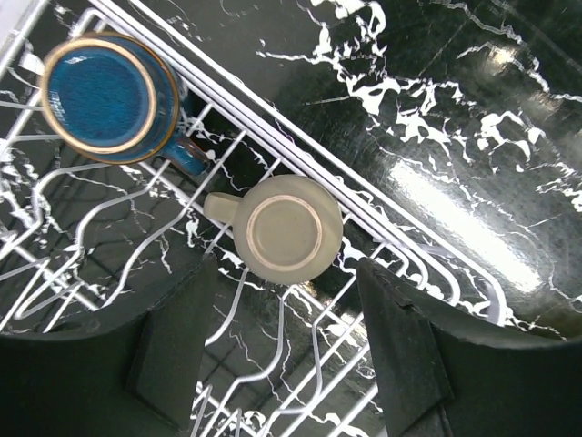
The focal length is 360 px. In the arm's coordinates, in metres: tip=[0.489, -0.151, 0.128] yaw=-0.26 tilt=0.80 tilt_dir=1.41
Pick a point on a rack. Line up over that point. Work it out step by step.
Rack: at (51, 287)
Spot straight below the gripper: (295, 254)
Error right in the picture: about -0.207 m
Error up in the picture: about -0.047 m
Picture right, in the arm's axes = (cos(yaw), sin(yaw)) = (cos(-0.26), sin(-0.26)) = (0.966, -0.257)
Picture up, in the arm's axes = (-sin(yaw), cos(yaw)) = (0.257, 0.966)
Move = error right * picture right + error up * picture up = -0.207 * (0.966, -0.257) + (-0.047) * (0.257, 0.966) = (-0.212, 0.008) m
New position = tip + move = (0.489, -0.151) + (-0.212, 0.008) = (0.277, -0.143) m
Distance to move = sqrt((-0.212)^2 + 0.008^2) = 0.212 m
Lined up before moving (within 0.02 m)? 0.212 >= 0.02, so no
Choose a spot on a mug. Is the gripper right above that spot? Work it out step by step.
Mug: at (114, 100)
Spot straight below the gripper: (295, 254)
Error right in the picture: about -0.082 m
Error up in the picture: about 0.072 m
Picture right, in the arm's axes = (cos(yaw), sin(yaw)) = (cos(-0.26), sin(-0.26)) = (0.966, -0.257)
Picture up, in the arm's axes = (-sin(yaw), cos(yaw)) = (0.257, 0.966)
Move = error right * picture right + error up * picture up = -0.082 * (0.966, -0.257) + 0.072 * (0.257, 0.966) = (-0.061, 0.091) m
New position = tip + move = (0.489, -0.151) + (-0.061, 0.091) = (0.428, -0.060) m
Distance to move = sqrt((-0.061)^2 + 0.091^2) = 0.110 m
Lined up (within 0.02 m)? 0.110 >= 0.02, so no
